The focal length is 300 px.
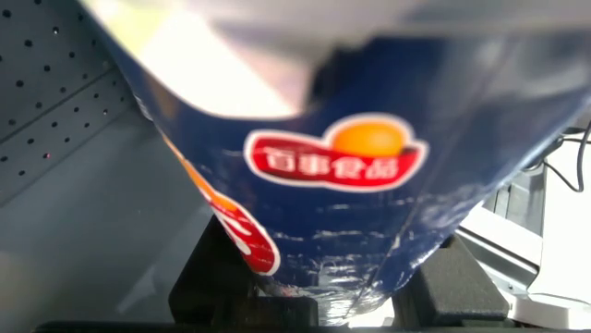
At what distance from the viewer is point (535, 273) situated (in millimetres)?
324

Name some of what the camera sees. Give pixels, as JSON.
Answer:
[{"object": "curved wall", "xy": [350, 185]}]

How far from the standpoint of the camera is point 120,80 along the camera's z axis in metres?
0.31
